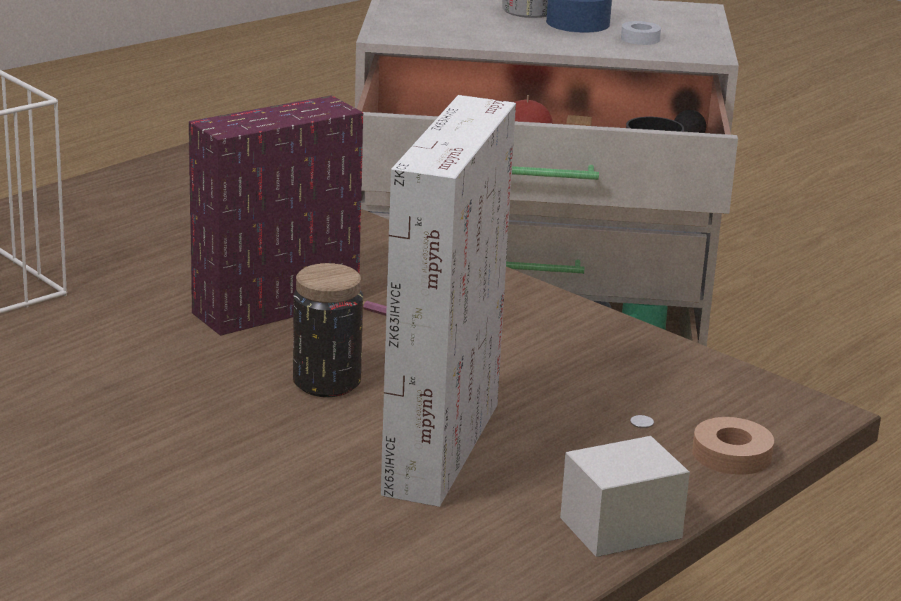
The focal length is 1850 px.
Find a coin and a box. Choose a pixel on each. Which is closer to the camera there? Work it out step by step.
Coin: at (642, 421), depth ~ 171.8 cm
Box: at (624, 495), depth ~ 149.5 cm
Depths: 149.5 < 171.8
Answer: box
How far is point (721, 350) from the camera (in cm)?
330.3
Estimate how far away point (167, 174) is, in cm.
223.1
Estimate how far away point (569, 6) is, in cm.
279.9
